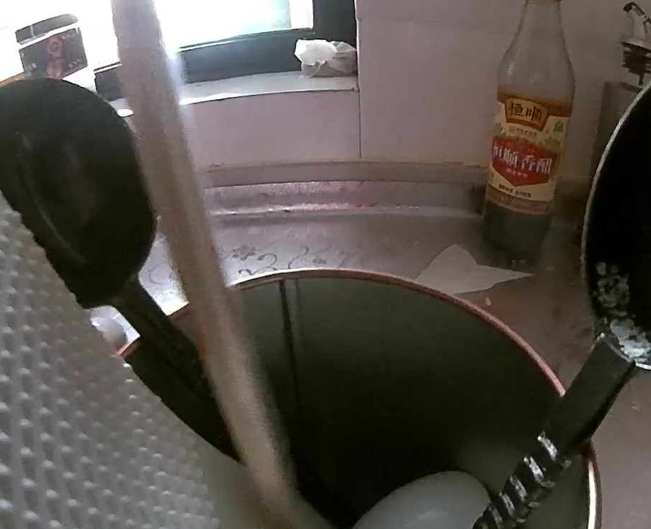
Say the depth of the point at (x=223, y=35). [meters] 0.494
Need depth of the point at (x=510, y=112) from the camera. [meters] 0.317
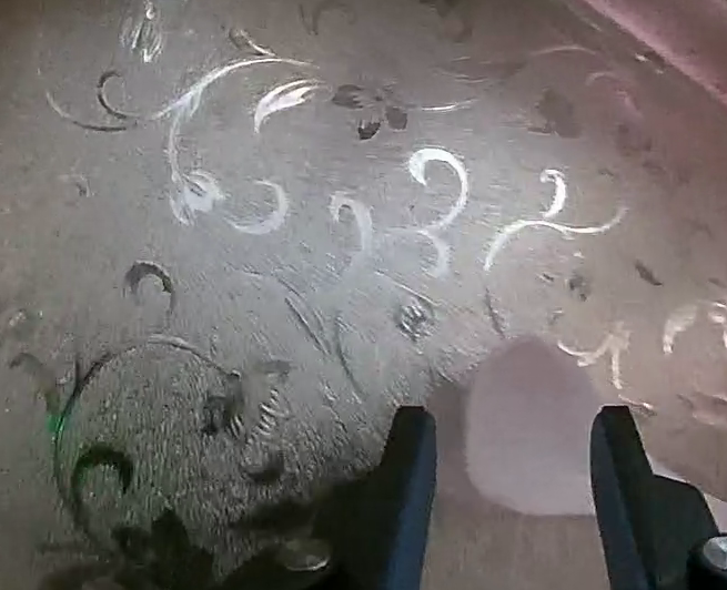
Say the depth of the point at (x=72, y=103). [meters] 0.143
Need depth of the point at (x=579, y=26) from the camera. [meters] 0.187
